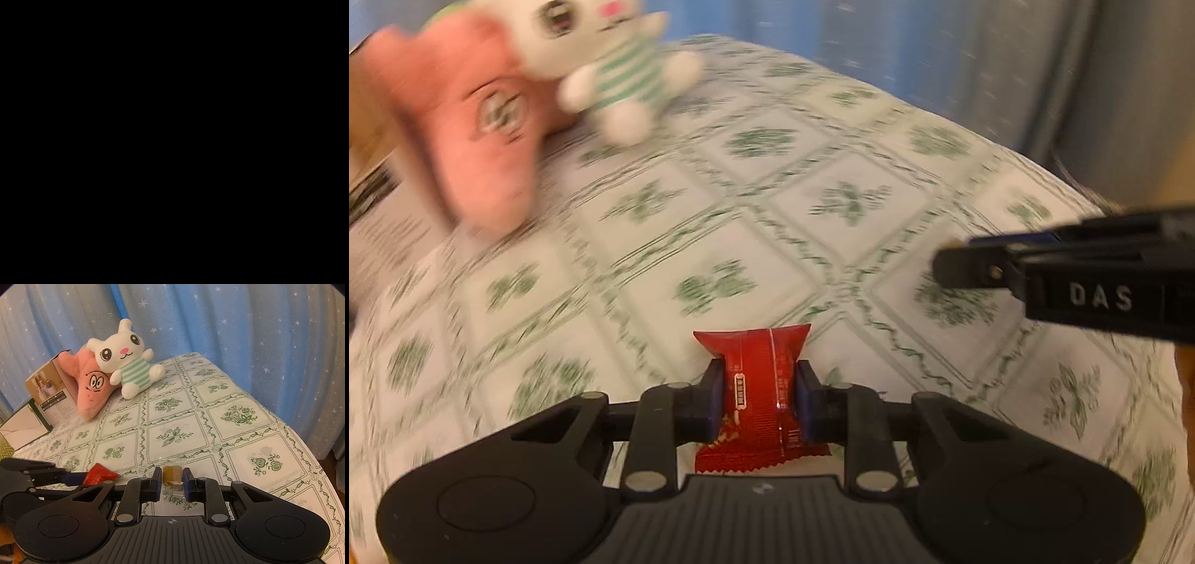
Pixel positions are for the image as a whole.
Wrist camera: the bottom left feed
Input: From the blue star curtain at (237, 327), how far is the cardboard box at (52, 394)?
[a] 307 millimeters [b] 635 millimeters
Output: [b] 635 millimeters
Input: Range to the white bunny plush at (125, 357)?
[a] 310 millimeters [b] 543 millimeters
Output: [a] 310 millimeters
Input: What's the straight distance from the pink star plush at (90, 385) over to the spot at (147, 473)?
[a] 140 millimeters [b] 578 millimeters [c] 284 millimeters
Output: [c] 284 millimeters
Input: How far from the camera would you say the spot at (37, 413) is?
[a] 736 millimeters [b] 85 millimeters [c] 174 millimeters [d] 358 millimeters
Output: [d] 358 millimeters
